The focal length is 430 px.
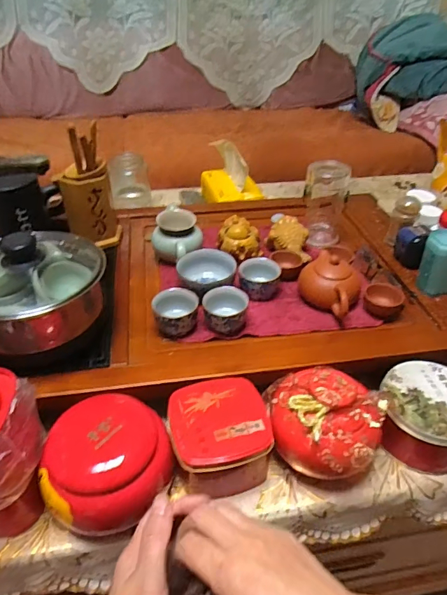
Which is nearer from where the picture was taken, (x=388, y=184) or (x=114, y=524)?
(x=114, y=524)

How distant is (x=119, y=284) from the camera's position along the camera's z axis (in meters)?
0.614

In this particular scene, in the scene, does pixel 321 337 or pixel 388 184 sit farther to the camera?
pixel 388 184

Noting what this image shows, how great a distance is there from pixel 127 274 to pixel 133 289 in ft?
0.129

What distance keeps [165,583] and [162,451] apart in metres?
0.128

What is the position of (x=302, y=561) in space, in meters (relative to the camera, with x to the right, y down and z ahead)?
(0.053, 0.177, 0.288)

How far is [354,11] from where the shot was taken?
1715 mm

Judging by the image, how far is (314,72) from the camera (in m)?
1.800

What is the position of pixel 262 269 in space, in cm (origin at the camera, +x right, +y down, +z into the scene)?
(5.4, -3.8, 59.1)

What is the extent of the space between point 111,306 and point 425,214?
19.42 inches

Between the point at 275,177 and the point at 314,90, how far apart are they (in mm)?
622

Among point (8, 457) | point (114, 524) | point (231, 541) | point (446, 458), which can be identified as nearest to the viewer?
point (231, 541)

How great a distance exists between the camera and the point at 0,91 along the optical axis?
1606 millimetres

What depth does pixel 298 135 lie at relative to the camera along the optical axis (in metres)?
1.530

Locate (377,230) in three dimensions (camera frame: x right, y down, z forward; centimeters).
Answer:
(26.3, -11.4, 73.1)

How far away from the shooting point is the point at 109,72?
1.613 metres

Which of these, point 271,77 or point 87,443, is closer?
point 87,443

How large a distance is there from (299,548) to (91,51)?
1.812 metres

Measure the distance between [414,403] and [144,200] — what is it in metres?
0.681

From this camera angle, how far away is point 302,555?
294 mm

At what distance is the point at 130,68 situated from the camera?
165.3 centimetres

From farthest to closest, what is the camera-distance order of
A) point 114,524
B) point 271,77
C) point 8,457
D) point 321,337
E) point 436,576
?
point 271,77 > point 436,576 > point 321,337 > point 114,524 > point 8,457

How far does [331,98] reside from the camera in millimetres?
1862
